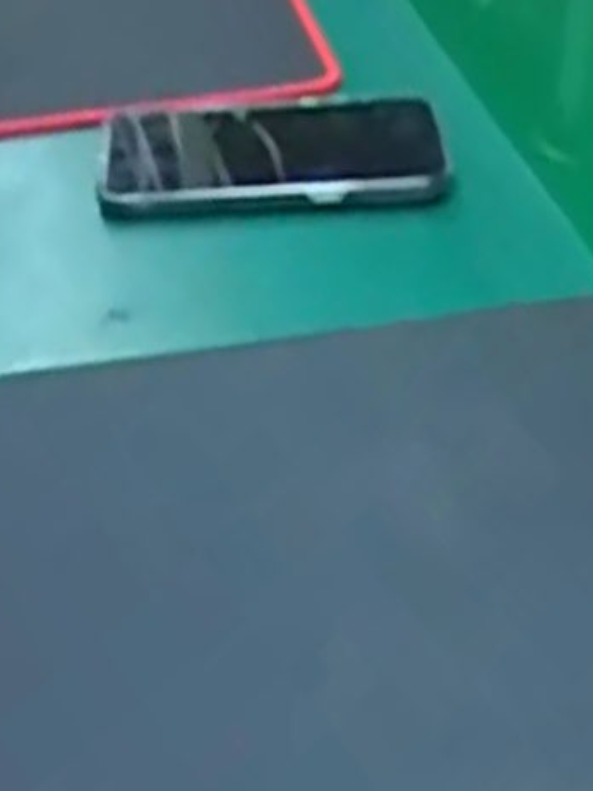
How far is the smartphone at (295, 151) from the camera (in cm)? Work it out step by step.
Opposite edges: (101, 169), (446, 151)
Real size across the view ≈ 16.9 cm
Size in pixels = √((446 − 101)² + (169 − 151)²) = 345 px
Focal length ≈ 1340 px
Distance from the camera = focal length × real size / size in pixels = 1340 × 16.9 / 345 = 65.6 cm
